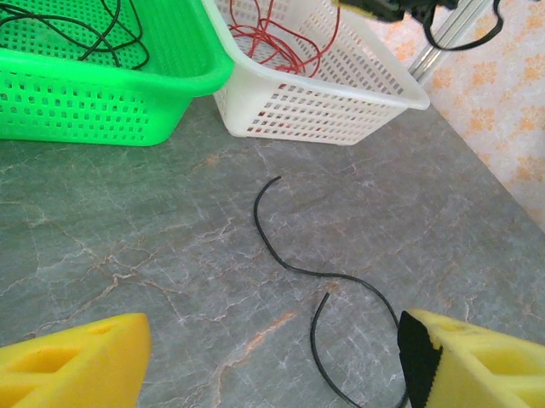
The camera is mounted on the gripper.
Operator: Give me the depth of the surface at column 310, row 166. No need to be exact. Say it as you would aloud.
Robot: Four hundred millimetres
Operator: Of the surface at column 301, row 142 and the surface at column 175, row 95, which has the smaller depth?
Robot: The surface at column 175, row 95
Operator: Would you say the surface at column 111, row 206 lies more than 500 millimetres from where the camera is? (yes/no)
Robot: No
Operator: Let me know whether the surface at column 219, row 206 is farther from the camera than 100 millimetres. (yes/no)
Robot: Yes
Operator: So how far is the surface at column 219, row 206 from the surface at column 301, row 142? No need to be exact. Say it as you would aloud.
Robot: One hundred sixty-seven millimetres
